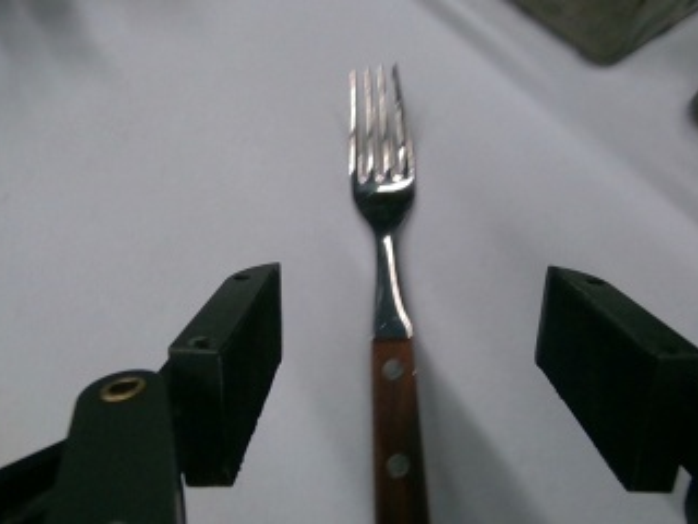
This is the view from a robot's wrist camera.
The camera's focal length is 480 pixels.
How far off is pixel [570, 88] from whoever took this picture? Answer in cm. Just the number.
18.7

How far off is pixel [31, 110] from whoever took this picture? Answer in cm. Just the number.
23.1

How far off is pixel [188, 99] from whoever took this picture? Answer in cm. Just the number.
21.8

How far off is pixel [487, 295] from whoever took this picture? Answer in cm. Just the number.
15.5

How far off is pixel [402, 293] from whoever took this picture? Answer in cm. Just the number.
16.0

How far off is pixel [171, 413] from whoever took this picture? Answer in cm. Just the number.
6.3

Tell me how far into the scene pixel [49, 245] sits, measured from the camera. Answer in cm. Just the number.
19.2

